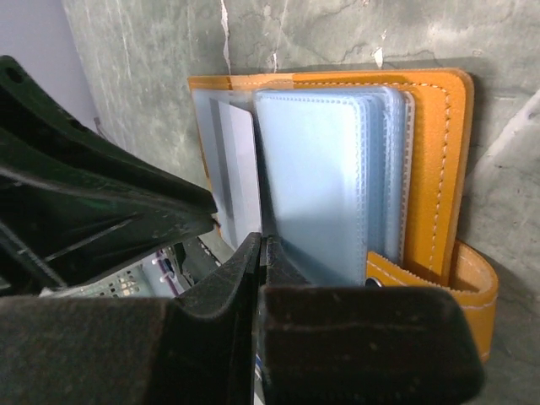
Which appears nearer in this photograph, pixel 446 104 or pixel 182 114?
pixel 446 104

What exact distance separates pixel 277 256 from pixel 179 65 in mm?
145

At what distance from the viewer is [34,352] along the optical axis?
0.100 feet

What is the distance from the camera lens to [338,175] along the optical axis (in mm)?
91

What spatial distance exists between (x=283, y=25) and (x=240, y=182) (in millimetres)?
70

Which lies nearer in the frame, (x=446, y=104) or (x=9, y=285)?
(x=446, y=104)

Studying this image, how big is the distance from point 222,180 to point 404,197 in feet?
0.356

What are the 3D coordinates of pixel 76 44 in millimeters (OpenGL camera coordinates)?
(-307, 239, -503)

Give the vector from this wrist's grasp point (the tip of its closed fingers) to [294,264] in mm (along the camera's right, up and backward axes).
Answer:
(11, -10, 11)

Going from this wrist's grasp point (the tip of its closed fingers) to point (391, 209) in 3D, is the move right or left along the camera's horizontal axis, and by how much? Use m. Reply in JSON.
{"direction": "right", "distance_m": 0.033}

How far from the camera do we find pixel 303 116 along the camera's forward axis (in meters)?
0.097

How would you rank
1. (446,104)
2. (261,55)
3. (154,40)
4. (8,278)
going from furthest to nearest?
1. (154,40)
2. (8,278)
3. (261,55)
4. (446,104)

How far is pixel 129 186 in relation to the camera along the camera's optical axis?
15.9 cm

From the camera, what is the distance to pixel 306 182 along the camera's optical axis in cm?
10.8

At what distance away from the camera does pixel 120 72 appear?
1.078ft

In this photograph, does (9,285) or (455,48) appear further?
(9,285)

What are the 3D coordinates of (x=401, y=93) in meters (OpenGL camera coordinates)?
(0.029, 0.025, -0.077)

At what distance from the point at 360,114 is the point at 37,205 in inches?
5.91

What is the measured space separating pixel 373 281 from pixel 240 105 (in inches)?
3.55

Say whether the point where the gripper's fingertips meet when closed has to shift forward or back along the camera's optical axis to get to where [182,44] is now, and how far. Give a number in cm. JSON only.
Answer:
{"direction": "forward", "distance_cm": 3.5}

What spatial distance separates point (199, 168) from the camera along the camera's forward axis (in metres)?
0.230

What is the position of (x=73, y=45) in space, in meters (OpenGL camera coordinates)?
(-0.326, 0.248, -0.528)

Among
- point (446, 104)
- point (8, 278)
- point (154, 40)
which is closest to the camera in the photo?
point (446, 104)

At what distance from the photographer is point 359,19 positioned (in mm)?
88

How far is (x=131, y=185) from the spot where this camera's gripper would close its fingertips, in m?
0.082

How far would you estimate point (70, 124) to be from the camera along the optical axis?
0.165 meters
